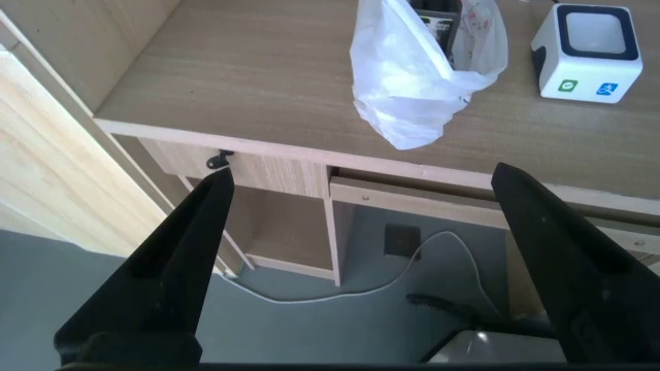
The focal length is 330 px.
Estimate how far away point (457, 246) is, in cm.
110.1
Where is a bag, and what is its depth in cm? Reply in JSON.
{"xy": [410, 92], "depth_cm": 33.6}
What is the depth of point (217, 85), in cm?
48.6
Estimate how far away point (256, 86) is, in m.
0.482
